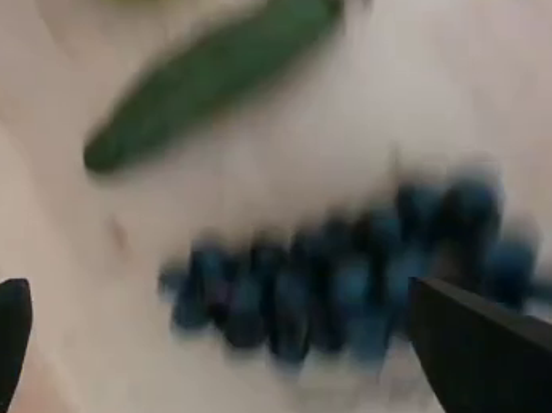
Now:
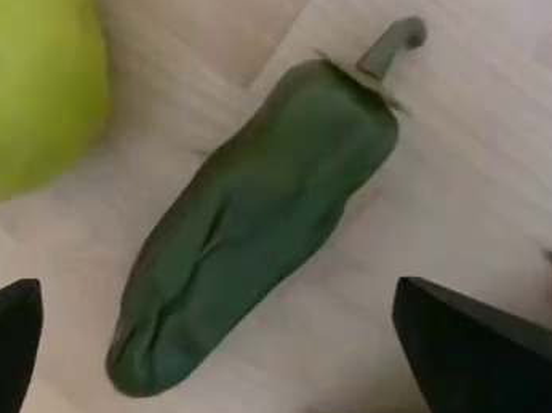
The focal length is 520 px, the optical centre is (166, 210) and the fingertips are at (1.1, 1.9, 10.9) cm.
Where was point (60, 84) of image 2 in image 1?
out of view
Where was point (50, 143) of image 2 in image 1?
out of view
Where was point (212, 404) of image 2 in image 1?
[143, 211]
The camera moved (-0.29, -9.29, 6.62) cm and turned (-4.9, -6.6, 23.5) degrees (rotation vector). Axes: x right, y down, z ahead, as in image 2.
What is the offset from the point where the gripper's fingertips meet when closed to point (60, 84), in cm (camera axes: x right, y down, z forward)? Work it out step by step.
Same point in image 1: out of view, so can't triangulate
Depth ~ 11.7 cm
Right of the camera = (x - centre x) * depth / focal length = (60 - 166) * 11.7 / 520 = -2.4 cm
Down from the camera = (y - centre y) * depth / focal length = (84 - 210) * 11.7 / 520 = -2.8 cm
From the fingertips = (right, down, depth) - fingertips = (-2.4, -2.8, 11.7) - (1.1, 1.9, 10.9) = (-3.5, -4.7, 0.8) cm
Is that point where the fingertips would close? no
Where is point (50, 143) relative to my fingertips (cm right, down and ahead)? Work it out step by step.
Same point in image 1: out of view, so can't triangulate
Depth ~ 12.1 cm
Right of the camera = (x - centre x) * depth / focal length = (50 - 166) * 12.1 / 520 = -2.7 cm
Down from the camera = (y - centre y) * depth / focal length = (143 - 210) * 12.1 / 520 = -1.6 cm
From the fingertips = (right, down, depth) - fingertips = (-2.7, -1.6, 12.1) - (1.1, 1.9, 10.9) = (-3.8, -3.5, 1.2) cm
Is that point where the fingertips would close? no
